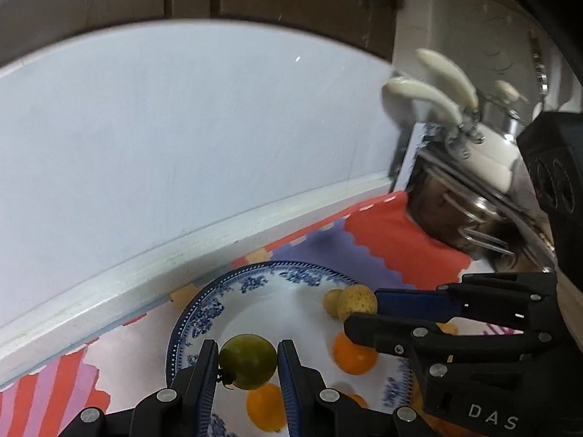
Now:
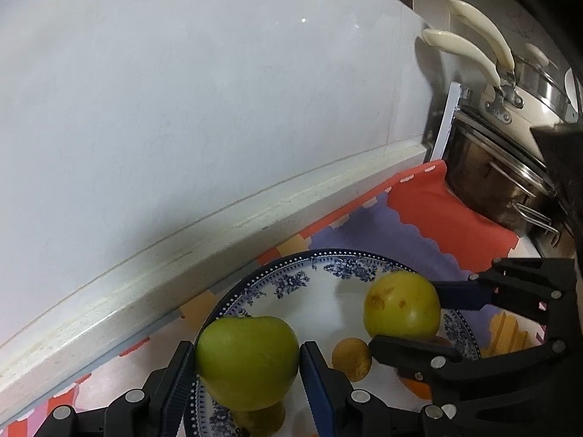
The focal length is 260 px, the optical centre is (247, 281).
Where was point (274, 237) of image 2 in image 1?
[244, 248]
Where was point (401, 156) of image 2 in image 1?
[363, 188]
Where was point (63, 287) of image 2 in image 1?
[90, 269]
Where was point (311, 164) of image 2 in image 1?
[277, 195]
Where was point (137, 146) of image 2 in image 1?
[153, 180]
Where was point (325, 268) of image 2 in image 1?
[280, 274]
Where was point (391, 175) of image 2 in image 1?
[351, 204]
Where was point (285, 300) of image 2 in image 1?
[248, 296]
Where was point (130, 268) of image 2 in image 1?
[139, 261]
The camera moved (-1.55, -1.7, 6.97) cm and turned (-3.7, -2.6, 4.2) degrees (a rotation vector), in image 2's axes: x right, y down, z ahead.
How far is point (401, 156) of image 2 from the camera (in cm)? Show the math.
Same point in image 1: (363, 188)
Lens distortion: too large to triangulate
Depth by eye: about 26.0 cm
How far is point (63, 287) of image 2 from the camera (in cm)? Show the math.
Same point in image 1: (90, 269)
Lens distortion: too large to triangulate
Depth by eye: about 12.7 cm
